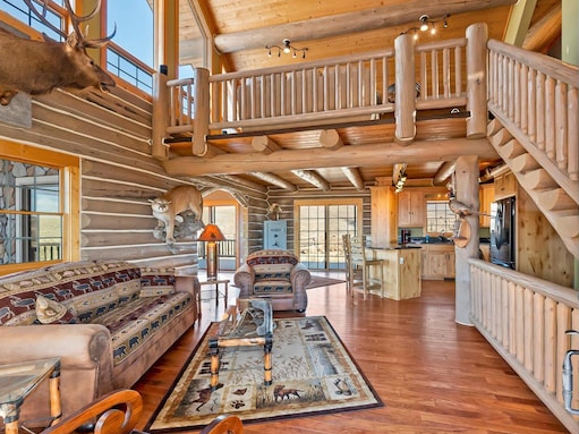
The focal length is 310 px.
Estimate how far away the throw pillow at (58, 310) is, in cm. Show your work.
Endpoints: (35, 316), (75, 316)
Physical size ≈ 27.3 cm
Size in the image = 75 - 35 = 40 px
Depth = focal length · physical size / size in the image = 310 · 27.3 / 40 = 211.6 cm
